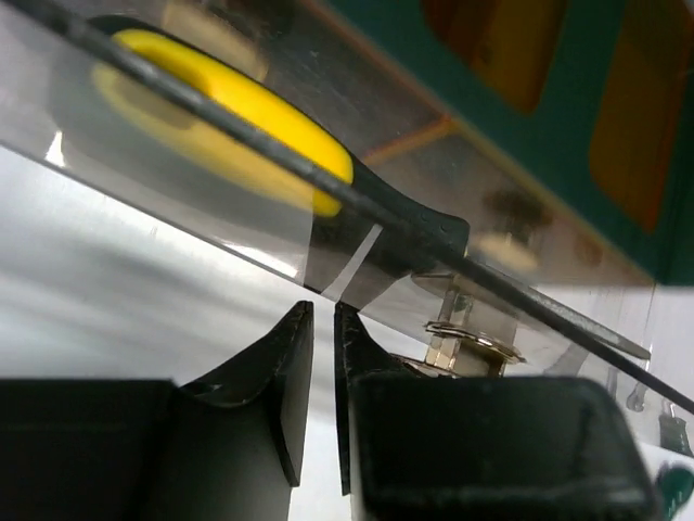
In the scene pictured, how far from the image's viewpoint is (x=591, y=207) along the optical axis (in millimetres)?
193

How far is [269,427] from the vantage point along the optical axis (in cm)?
7.3

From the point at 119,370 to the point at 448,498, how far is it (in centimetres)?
25.1

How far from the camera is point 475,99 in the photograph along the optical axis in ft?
0.509

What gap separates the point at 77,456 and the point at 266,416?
4.1 centimetres

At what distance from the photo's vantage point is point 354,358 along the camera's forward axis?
92 mm

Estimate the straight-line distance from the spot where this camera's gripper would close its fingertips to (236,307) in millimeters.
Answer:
138

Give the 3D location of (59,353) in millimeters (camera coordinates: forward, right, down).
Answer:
(224, -149, 47)

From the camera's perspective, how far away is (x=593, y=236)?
0.200 m

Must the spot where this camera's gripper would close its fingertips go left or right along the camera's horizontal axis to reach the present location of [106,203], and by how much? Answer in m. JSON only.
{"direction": "left", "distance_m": 0.125}

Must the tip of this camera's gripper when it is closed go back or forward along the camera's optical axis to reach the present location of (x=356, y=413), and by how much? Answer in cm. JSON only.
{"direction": "back", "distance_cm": 10.8}

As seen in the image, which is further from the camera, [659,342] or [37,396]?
[659,342]

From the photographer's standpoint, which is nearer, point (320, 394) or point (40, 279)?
point (40, 279)

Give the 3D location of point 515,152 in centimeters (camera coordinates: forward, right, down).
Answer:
(16.8, 7.0, -4.4)

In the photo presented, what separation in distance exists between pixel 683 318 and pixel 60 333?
72.2 cm

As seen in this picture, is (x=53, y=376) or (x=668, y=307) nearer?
(x=53, y=376)

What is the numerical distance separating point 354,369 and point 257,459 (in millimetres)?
29

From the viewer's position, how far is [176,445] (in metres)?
0.042

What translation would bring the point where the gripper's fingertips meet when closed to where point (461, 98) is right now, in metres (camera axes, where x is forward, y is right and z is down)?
(0.003, 0.049, -0.077)

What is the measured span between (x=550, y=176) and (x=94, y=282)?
0.236 meters

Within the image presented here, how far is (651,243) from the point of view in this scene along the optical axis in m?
0.217

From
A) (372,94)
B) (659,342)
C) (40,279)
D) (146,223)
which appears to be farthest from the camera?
(659,342)

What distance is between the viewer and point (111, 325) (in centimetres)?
23.7

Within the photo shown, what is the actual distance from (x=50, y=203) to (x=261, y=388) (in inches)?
8.36

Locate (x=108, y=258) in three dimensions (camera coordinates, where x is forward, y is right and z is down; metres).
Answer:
(0.238, -0.129, -0.003)

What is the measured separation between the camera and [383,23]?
0.440 ft

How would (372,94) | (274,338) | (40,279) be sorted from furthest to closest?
1. (40,279)
2. (372,94)
3. (274,338)
